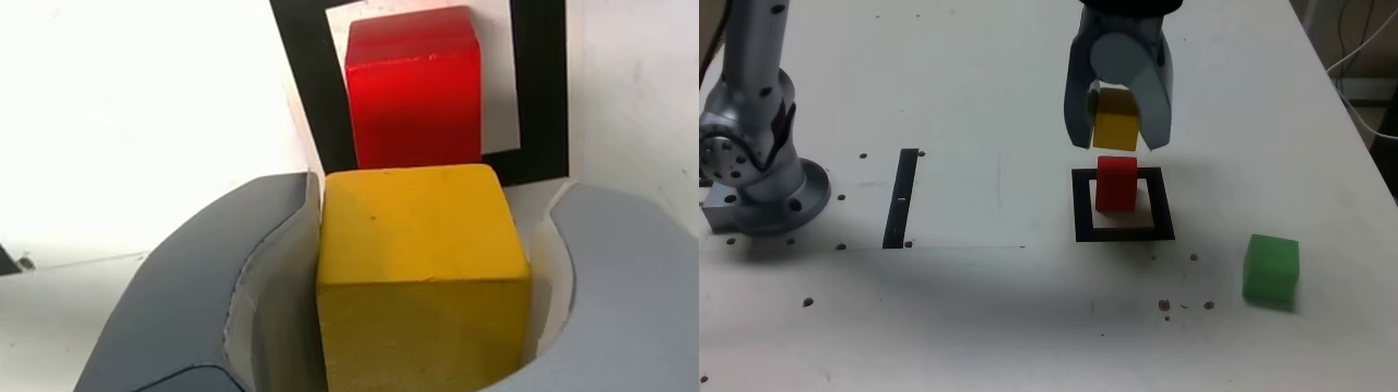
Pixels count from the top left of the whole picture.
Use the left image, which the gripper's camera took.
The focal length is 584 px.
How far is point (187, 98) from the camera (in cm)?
22.8
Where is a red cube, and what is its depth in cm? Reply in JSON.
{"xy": [414, 87], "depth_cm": 17.5}
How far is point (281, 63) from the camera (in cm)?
21.6
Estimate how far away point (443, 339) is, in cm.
11.1
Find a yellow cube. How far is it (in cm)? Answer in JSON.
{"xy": [417, 279], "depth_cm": 10.5}
